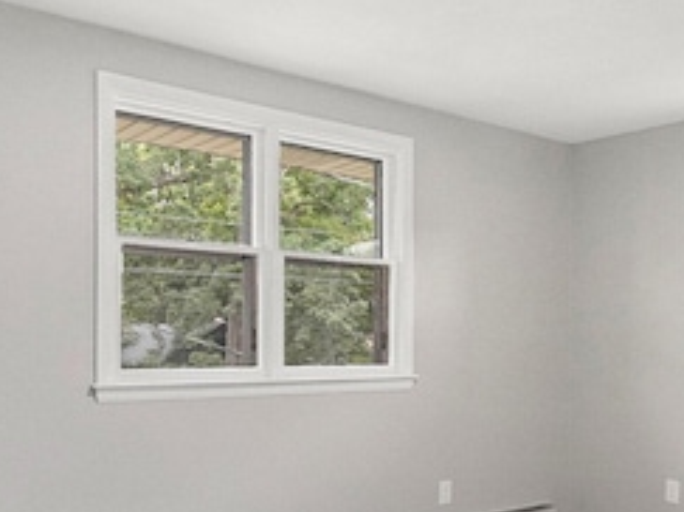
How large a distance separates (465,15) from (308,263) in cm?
149

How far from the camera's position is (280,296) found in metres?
4.22

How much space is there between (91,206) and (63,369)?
2.20ft

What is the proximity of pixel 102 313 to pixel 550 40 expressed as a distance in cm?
218

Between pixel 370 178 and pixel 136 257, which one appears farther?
pixel 370 178

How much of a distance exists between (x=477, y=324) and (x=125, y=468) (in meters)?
2.19

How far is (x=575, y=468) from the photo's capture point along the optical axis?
5246 millimetres

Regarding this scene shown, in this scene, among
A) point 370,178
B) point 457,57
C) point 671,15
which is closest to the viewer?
point 671,15

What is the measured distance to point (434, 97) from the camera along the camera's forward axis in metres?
4.66

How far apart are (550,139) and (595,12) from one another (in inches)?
81.0

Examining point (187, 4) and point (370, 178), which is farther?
point (370, 178)

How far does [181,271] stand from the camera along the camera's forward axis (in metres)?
4.00

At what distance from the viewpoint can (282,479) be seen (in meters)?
4.11

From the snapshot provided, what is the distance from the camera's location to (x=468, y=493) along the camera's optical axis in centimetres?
483

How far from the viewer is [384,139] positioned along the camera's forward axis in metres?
4.67

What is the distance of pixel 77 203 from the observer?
12.1 ft

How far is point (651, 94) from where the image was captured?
4.40 meters

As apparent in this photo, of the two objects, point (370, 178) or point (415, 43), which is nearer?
point (415, 43)

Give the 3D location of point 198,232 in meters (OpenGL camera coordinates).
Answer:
(-0.63, 0.09, -4.07)

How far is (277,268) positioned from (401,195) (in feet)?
2.92

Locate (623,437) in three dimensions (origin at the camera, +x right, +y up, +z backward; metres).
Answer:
(1.69, -1.09, -4.98)

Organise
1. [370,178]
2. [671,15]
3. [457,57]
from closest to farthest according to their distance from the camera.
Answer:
1. [671,15]
2. [457,57]
3. [370,178]

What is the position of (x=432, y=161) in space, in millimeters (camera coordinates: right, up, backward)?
(515, 505, -4884)
